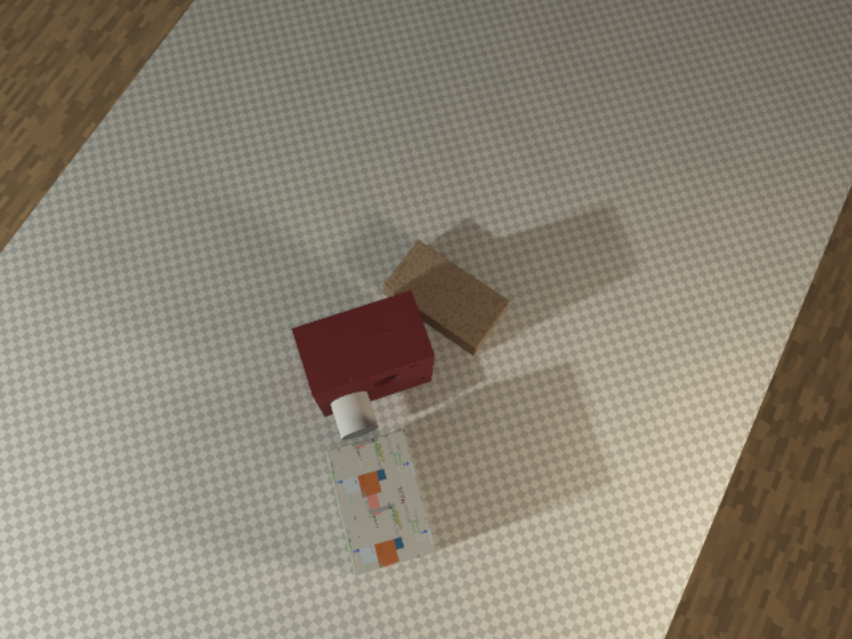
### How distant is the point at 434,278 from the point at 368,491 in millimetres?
259 mm

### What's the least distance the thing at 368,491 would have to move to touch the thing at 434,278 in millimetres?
127 mm

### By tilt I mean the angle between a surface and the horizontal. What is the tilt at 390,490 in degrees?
0 degrees

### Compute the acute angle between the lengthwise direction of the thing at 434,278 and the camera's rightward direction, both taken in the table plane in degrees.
36 degrees

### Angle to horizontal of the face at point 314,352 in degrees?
0 degrees

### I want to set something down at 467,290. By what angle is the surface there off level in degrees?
0 degrees

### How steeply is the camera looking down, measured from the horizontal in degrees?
73 degrees

